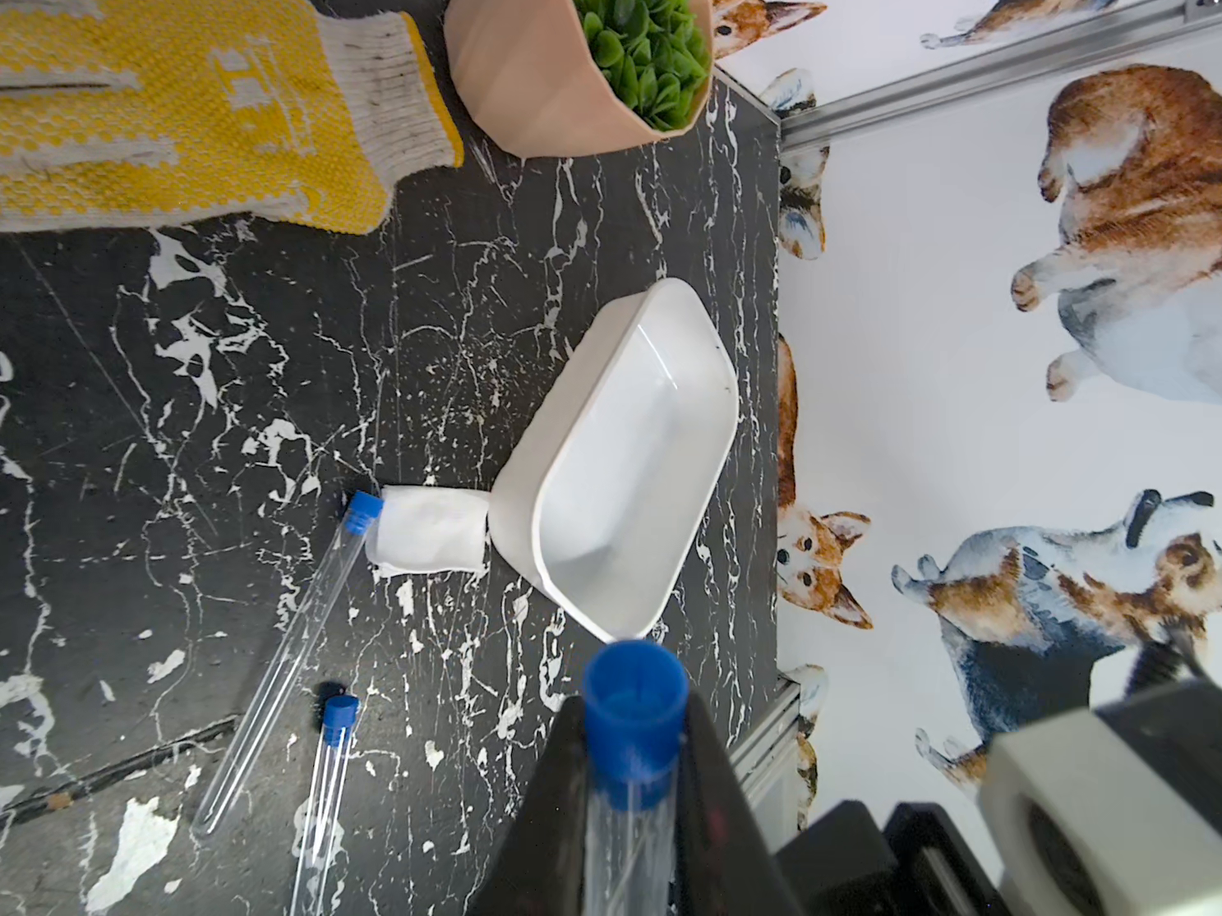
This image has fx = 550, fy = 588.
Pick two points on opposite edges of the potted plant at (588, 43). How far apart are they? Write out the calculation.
Real span: about 15.6 cm
Edge pixels: (448, 43), (711, 43)
Span in pixels = 711 - 448 = 263 px
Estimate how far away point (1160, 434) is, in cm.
56.8
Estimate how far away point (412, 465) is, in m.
0.335
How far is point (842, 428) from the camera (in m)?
0.756
